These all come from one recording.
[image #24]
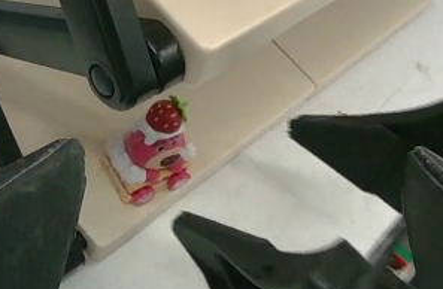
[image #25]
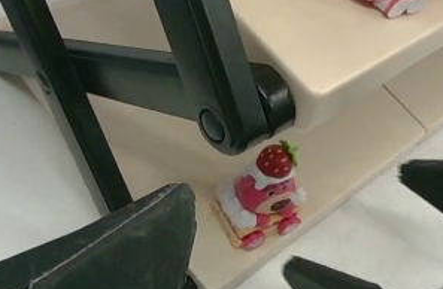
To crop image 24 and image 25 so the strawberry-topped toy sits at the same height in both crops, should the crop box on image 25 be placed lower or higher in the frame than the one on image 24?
Lower.
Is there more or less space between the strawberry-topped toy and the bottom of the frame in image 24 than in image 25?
More.
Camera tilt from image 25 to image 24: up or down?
Down.
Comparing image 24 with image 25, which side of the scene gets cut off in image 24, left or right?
Left.
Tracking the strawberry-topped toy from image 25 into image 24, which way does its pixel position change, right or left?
Left.
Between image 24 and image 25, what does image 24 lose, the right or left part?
Left.
